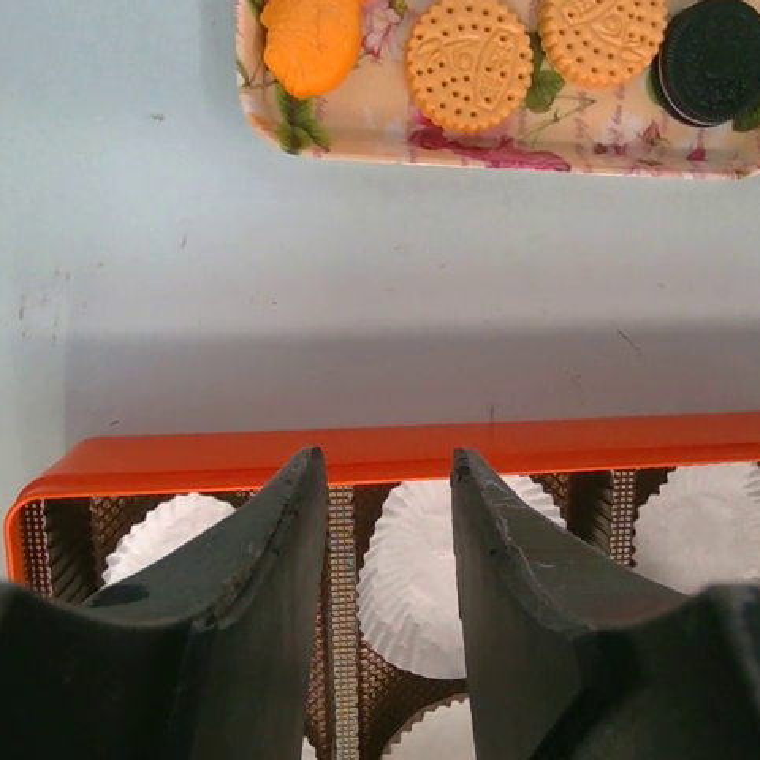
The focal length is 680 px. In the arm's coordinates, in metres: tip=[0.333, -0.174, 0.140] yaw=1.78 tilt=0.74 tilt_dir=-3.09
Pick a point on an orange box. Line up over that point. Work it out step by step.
Orange box: at (136, 466)
Where the gripper would land: (347, 378)
Offset right in the image ≈ -0.075 m
Offset up in the image ≈ -0.022 m
Image right, in the arm's axes = (cos(yaw), sin(yaw)) = (cos(1.78), sin(1.78)) = (-0.208, 0.978)
Image up, in the arm's axes = (-sin(yaw), cos(yaw)) = (-0.978, -0.208)
Move = offset right * image right + offset up * image up = -0.075 * (-0.208, 0.978) + (-0.022) * (-0.978, -0.208) = (0.037, -0.069) m
Target = tip + move = (0.333, -0.174) + (0.037, -0.069) = (0.370, -0.243) m
Length of the move = sqrt(0.037^2 + (-0.069)^2) = 0.078 m
Lined up to begin with (within 0.02 m)? 0.078 >= 0.02, so no
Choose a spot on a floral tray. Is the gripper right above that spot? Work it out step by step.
Floral tray: at (589, 130)
Where the gripper would land: (347, 378)
Offset right in the image ≈ 0.096 m
Offset up in the image ≈ 0.097 m
Image right, in the arm's axes = (cos(yaw), sin(yaw)) = (cos(1.78), sin(1.78)) = (-0.208, 0.978)
Image up, in the arm's axes = (-sin(yaw), cos(yaw)) = (-0.978, -0.208)
Move = offset right * image right + offset up * image up = 0.096 * (-0.208, 0.978) + 0.097 * (-0.978, -0.208) = (-0.115, 0.074) m
Target = tip + move = (0.333, -0.174) + (-0.115, 0.074) = (0.218, -0.100) m
Length of the move = sqrt((-0.115)^2 + 0.074^2) = 0.137 m
Lined up (within 0.02 m)? 0.137 >= 0.02, so no
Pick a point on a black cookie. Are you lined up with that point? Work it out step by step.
Black cookie: at (719, 56)
Where the gripper would land: (347, 378)
Offset right in the image ≈ 0.142 m
Offset up in the image ≈ 0.123 m
Image right, in the arm's axes = (cos(yaw), sin(yaw)) = (cos(1.78), sin(1.78)) = (-0.208, 0.978)
Image up, in the arm's axes = (-sin(yaw), cos(yaw)) = (-0.978, -0.208)
Move = offset right * image right + offset up * image up = 0.142 * (-0.208, 0.978) + 0.123 * (-0.978, -0.208) = (-0.150, 0.113) m
Target = tip + move = (0.333, -0.174) + (-0.150, 0.113) = (0.183, -0.061) m
Length of the move = sqrt((-0.150)^2 + 0.113^2) = 0.188 m
Lined up (within 0.02 m)? 0.188 >= 0.02, so no
